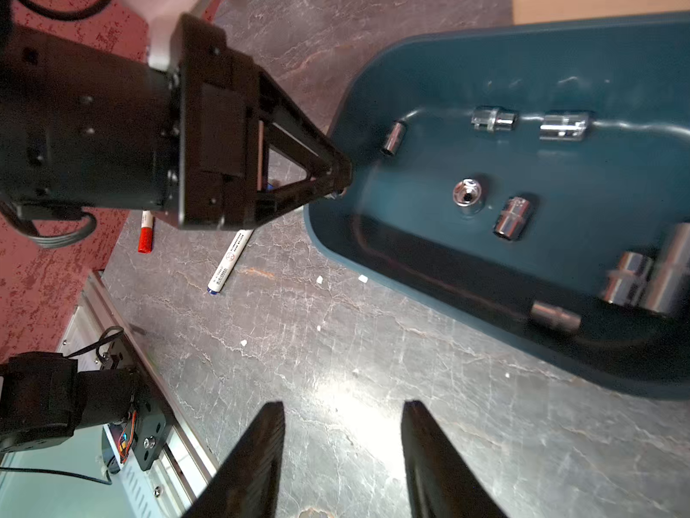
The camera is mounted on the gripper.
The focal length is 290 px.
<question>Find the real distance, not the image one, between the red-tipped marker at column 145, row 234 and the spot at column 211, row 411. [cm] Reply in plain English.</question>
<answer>distance from the red-tipped marker at column 145, row 234 to the spot at column 211, row 411 is roughly 30.4 cm</answer>
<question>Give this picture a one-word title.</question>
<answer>Sockets</answer>
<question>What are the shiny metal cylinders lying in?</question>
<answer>A dark teal tray</answer>
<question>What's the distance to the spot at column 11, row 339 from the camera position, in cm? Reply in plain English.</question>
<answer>As far as I can tell, the spot at column 11, row 339 is 53.0 cm from the camera.</answer>
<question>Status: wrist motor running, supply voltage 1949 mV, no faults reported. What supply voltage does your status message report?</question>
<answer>The reported supply voltage is 1949 mV.</answer>
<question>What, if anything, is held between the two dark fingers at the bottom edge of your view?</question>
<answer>Nothing</answer>
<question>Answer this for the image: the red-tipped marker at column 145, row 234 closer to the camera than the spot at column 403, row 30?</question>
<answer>Nope.</answer>
